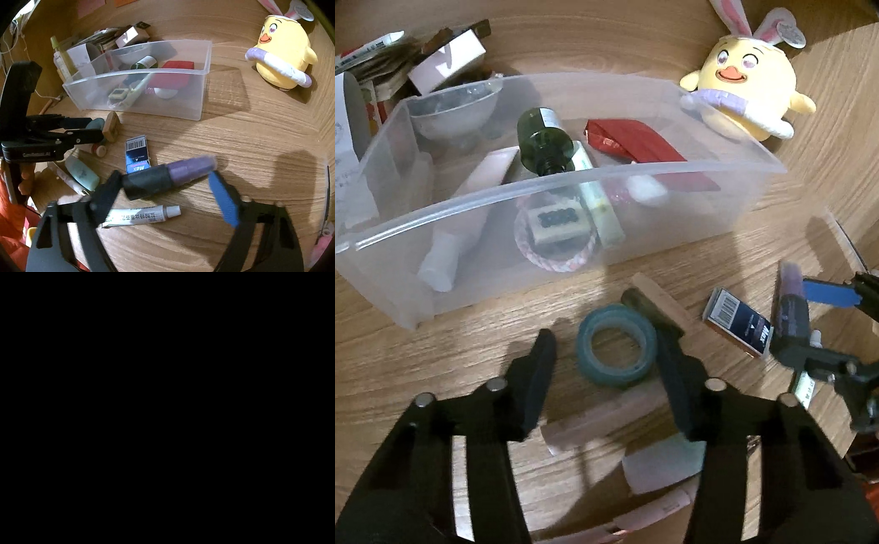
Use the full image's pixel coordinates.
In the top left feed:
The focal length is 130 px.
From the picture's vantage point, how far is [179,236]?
0.300ft

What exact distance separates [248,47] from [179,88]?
12.17 inches

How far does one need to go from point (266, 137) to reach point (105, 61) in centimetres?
36.8

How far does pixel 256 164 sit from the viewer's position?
0.117 meters

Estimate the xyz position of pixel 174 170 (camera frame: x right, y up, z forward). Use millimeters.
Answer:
(8, -27, 109)

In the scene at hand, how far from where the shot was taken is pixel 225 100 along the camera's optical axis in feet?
0.604

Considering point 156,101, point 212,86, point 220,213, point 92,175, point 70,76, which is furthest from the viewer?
point 70,76

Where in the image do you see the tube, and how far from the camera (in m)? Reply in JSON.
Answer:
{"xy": [167, 177], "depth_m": 0.105}

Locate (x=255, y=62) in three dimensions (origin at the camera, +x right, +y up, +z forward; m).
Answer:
(0.192, 0.164, 0.189)

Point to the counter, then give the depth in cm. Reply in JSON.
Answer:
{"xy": [251, 146], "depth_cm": 13.1}

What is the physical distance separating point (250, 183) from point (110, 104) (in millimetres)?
226

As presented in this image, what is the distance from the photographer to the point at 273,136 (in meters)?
0.131

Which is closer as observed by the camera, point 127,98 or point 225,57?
point 127,98

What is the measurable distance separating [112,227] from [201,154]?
12.6cm

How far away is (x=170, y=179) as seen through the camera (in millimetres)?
106

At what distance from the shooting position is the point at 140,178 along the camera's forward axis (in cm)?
10.5

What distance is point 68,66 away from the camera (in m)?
0.265

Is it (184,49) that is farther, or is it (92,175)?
(184,49)

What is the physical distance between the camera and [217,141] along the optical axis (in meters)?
0.144
